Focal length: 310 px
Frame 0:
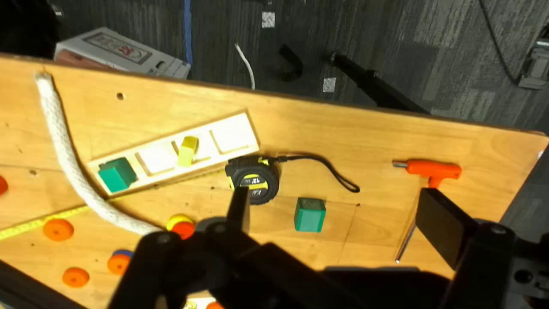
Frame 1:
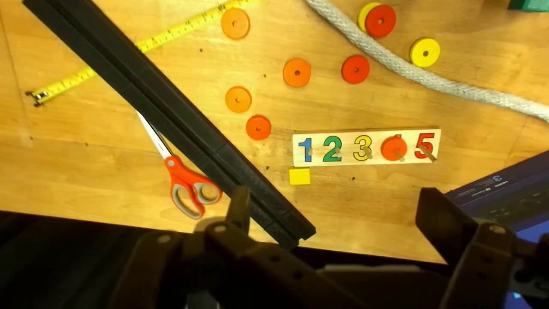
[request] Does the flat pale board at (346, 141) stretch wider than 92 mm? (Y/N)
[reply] N
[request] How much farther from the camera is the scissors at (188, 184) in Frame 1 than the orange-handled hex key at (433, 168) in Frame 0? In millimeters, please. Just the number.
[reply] 85
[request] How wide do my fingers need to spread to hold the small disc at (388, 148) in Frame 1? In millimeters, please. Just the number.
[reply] 38
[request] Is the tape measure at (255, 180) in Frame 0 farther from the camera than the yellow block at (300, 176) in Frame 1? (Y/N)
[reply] N
